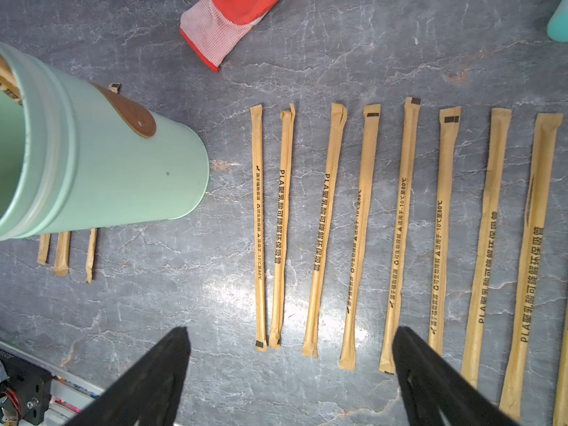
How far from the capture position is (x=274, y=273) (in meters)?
0.247

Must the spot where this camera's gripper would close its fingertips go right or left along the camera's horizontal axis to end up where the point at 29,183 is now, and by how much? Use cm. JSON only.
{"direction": "left", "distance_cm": 13.0}

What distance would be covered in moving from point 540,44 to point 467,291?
0.646 feet

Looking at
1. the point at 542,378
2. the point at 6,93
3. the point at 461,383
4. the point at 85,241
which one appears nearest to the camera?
the point at 461,383

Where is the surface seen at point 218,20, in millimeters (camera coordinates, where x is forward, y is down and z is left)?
(249, -190, 69)

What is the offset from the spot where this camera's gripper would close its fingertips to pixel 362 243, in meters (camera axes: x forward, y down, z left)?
(0.129, -0.022, -0.072)

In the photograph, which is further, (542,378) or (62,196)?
(542,378)

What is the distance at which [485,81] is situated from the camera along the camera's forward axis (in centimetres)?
19.5

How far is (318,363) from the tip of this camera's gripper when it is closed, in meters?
0.179

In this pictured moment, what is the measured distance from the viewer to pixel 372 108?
8.57 inches

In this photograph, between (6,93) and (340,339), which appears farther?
(340,339)

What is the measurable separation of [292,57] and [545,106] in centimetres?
21.8

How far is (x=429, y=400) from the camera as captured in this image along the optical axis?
0.079 metres

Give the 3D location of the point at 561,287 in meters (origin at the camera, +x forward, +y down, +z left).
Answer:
(0.190, 0.056, -0.225)

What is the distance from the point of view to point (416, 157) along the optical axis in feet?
0.697

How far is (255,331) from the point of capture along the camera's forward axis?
26.2 cm

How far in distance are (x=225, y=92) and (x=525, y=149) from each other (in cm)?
27.9

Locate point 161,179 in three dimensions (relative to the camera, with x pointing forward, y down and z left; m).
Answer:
(0.203, -0.027, 0.103)

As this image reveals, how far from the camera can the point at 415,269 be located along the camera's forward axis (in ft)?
0.713

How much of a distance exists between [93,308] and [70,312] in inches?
1.68

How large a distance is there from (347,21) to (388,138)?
0.364 feet

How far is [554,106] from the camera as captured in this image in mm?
184

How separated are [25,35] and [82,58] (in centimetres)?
11.3

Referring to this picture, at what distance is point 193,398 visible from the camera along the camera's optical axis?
287 mm

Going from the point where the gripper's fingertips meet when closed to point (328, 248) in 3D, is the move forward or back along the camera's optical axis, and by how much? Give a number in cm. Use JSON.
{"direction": "forward", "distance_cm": 14.1}

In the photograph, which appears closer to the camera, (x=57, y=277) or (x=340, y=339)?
(x=340, y=339)

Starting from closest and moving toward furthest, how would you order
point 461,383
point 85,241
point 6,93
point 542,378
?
1. point 461,383
2. point 6,93
3. point 542,378
4. point 85,241
